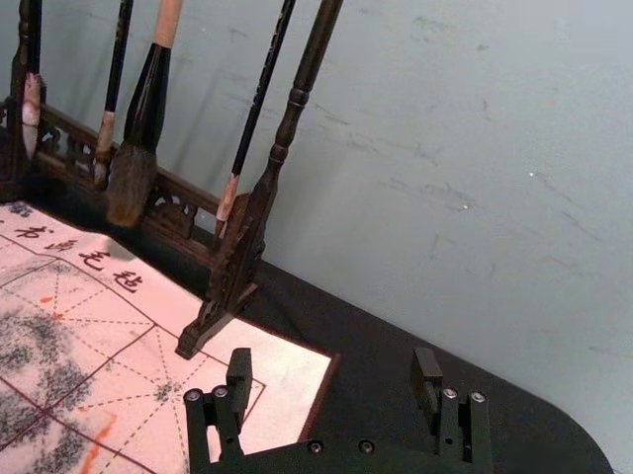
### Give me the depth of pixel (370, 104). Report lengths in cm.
37.3 centimetres

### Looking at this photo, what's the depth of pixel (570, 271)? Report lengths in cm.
37.0 centimetres

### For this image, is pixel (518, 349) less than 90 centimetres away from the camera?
yep

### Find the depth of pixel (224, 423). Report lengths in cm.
12.6 centimetres

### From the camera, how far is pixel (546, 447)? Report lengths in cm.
34.7 centimetres

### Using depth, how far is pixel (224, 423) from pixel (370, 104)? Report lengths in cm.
32.2 centimetres

